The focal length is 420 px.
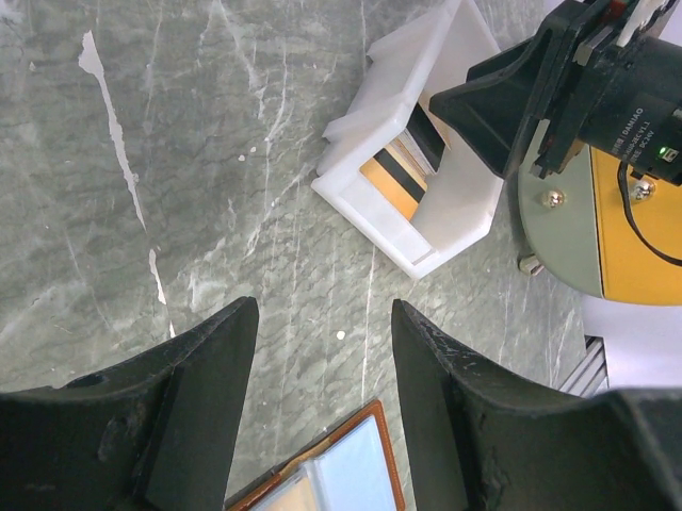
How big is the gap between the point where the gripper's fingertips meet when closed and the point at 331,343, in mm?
165

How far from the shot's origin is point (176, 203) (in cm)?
23.5

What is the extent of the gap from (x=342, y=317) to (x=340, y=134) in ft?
0.439

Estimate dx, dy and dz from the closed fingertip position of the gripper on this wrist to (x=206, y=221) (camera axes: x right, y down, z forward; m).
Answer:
(-0.080, -0.040, 0.097)

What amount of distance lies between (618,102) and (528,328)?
1.219 ft

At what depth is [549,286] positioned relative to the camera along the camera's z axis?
569 mm

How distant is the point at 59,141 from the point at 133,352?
0.365 ft

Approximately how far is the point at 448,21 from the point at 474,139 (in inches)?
3.30

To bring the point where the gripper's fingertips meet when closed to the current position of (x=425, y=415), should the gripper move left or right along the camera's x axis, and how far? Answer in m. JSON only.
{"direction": "right", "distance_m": 0.018}

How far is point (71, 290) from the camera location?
200mm

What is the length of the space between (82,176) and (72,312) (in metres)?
0.067

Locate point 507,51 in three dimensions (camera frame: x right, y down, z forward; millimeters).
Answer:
(112, -138, 276)

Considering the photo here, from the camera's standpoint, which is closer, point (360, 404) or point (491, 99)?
point (491, 99)

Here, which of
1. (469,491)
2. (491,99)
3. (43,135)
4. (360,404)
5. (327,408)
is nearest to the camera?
(469,491)

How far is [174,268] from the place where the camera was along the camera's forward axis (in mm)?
233

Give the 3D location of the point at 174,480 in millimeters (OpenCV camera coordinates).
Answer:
(-32, 43, 80)

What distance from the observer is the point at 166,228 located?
23.1cm

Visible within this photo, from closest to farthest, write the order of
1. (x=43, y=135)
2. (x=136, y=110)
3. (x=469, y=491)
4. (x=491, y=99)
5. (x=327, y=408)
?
(x=469, y=491), (x=43, y=135), (x=136, y=110), (x=491, y=99), (x=327, y=408)

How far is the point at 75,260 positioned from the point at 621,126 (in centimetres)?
27.9

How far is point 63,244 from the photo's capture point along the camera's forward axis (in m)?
0.198

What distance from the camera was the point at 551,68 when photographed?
0.640 feet

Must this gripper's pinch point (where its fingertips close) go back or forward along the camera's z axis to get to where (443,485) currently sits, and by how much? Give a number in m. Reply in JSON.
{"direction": "back", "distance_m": 0.071}

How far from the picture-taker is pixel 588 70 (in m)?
0.189

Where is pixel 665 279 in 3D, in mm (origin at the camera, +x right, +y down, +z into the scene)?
(309, 20, 392)

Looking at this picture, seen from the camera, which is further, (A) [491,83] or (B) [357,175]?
(B) [357,175]

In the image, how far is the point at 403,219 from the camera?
29.5cm

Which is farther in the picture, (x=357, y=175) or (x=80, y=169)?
(x=357, y=175)
